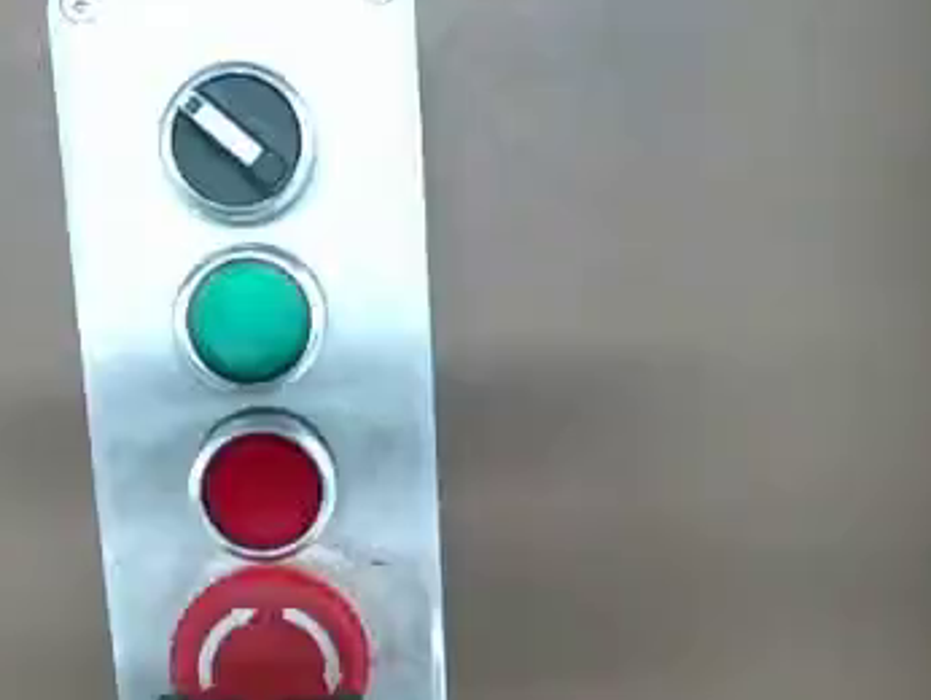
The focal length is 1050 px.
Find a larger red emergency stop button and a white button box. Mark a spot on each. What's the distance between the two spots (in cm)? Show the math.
Larger red emergency stop button: pixel (265, 642), depth ≈ 19.9 cm
White button box: pixel (114, 308), depth ≈ 20.5 cm
Difference in the image plane ≈ 7.1 cm
Depth difference = 20.5 - 19.9 = 0.6 cm
Distance = sqrt(difference in the image plane^2 + depth difference^2) = sqrt(7.1^2 + 0.6^2) = 7.1 cm
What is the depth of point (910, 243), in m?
0.272
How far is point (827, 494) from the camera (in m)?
0.284
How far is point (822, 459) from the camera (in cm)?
28.2
